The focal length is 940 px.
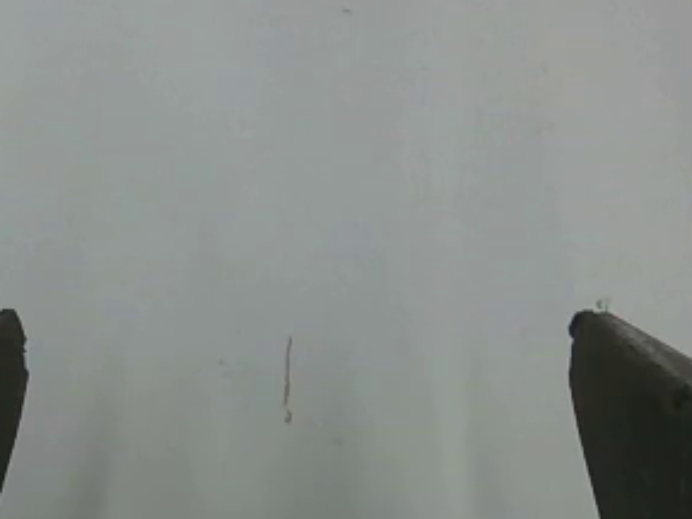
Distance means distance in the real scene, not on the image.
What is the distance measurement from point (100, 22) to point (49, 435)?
0.156 m

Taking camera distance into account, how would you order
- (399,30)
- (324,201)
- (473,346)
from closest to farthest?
1. (473,346)
2. (324,201)
3. (399,30)

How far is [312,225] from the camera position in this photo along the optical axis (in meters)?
0.276

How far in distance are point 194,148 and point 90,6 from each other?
8.2cm

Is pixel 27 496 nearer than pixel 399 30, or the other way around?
pixel 27 496

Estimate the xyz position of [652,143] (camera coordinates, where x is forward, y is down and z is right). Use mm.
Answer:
(290, -35, 93)

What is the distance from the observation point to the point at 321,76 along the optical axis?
31.0 cm

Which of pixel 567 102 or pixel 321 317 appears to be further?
pixel 567 102

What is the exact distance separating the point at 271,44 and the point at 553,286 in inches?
5.06

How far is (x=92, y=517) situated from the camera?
23.0cm

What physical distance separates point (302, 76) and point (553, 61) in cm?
8.2

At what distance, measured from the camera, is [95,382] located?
250 mm

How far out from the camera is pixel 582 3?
325 millimetres

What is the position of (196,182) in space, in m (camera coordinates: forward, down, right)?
(0.287, -0.024, -0.046)

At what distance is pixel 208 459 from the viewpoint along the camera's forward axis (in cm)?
23.7

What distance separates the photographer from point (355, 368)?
251mm

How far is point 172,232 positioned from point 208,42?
80 mm

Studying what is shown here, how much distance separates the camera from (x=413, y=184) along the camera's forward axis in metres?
0.284

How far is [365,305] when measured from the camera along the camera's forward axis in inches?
10.28

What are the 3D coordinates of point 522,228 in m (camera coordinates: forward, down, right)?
(0.274, -0.009, 0.050)

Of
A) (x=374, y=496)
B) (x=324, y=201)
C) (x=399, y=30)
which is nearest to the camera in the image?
(x=374, y=496)

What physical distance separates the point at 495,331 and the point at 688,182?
3.09 inches

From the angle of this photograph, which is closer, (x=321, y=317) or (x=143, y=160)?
(x=321, y=317)
